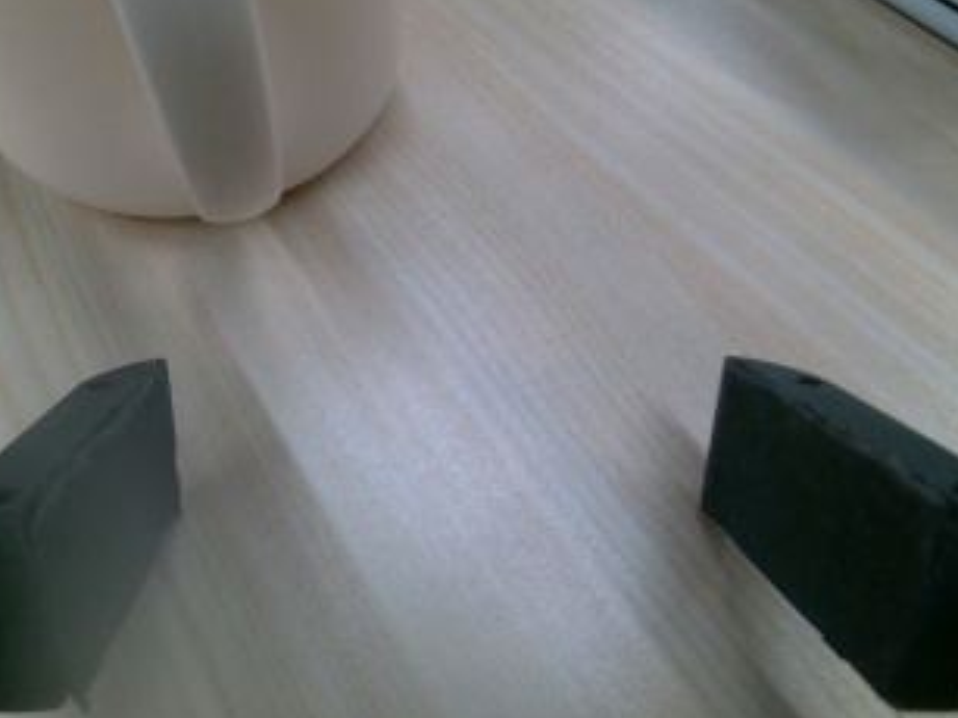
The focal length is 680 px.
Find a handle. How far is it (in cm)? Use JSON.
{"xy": [188, 23], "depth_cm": 5.9}
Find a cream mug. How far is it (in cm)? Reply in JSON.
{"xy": [170, 98], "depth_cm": 6.6}
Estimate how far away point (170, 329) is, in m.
0.119
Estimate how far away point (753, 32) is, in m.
0.154
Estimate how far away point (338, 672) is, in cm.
9.3
